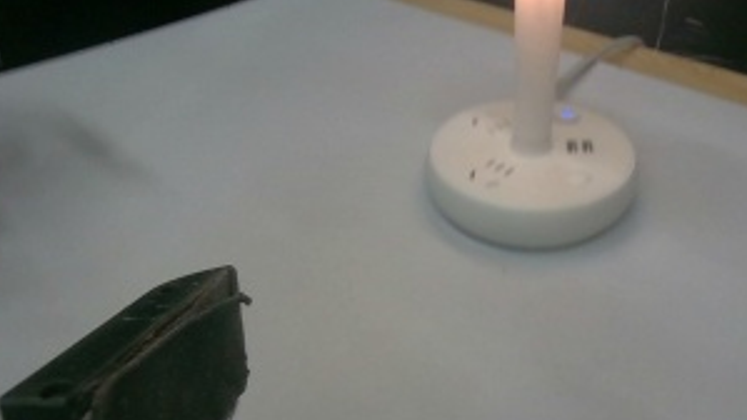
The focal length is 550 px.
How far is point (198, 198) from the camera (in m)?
0.330
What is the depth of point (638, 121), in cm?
38.2
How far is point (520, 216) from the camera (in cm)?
27.0
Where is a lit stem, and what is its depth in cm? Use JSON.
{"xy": [540, 43], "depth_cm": 25.7}
